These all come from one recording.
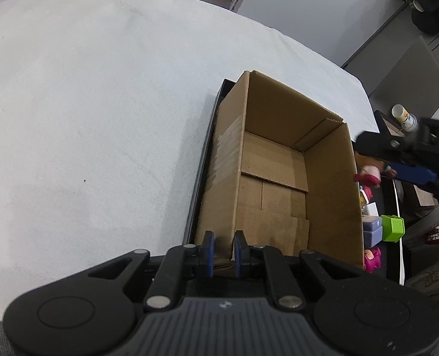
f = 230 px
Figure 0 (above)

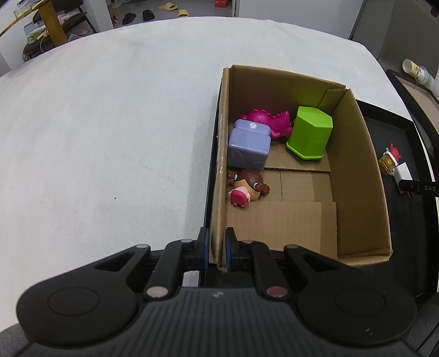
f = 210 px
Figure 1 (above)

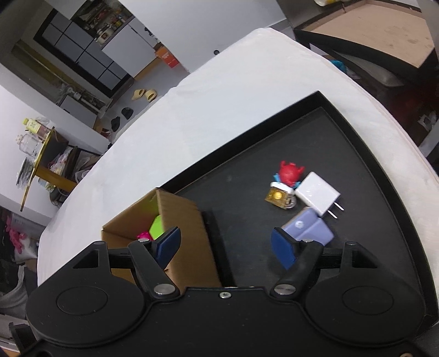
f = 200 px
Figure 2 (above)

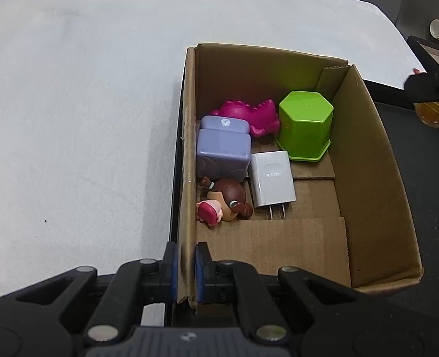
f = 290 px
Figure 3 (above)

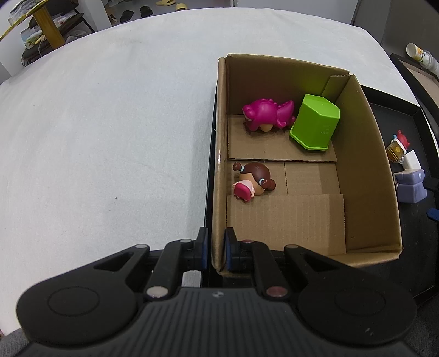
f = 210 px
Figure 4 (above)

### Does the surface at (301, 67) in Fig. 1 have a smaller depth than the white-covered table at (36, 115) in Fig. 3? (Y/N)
N

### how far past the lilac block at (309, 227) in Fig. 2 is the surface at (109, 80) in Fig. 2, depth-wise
~2.261 meters

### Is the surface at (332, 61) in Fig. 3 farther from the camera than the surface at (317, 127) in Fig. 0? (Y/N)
N

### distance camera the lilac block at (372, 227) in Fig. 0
~0.274 meters

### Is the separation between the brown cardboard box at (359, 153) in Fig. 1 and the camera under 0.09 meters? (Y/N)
N

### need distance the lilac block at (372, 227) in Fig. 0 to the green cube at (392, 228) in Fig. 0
~0.073 meters

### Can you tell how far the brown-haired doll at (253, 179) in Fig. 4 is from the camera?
~0.192 meters

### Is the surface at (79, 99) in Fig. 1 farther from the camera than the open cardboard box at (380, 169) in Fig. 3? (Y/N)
Y

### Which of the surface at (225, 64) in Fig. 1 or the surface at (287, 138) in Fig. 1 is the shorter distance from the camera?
the surface at (287, 138) in Fig. 1

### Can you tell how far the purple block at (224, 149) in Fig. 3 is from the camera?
~0.212 meters

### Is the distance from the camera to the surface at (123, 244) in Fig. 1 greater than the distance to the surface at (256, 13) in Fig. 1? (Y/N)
N

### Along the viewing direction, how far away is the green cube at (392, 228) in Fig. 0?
~0.295 meters

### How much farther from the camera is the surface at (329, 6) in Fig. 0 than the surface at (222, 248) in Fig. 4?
0.863 meters

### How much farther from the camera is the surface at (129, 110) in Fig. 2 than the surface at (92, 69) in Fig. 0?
1.501 meters

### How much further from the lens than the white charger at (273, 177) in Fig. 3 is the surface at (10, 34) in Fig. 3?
~0.126 meters

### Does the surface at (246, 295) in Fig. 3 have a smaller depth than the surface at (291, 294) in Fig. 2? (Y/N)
N

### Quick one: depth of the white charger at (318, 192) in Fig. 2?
~0.211 meters

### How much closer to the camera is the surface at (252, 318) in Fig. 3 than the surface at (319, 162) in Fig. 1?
0.166 meters

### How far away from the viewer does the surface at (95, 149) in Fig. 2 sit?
~1.541 meters

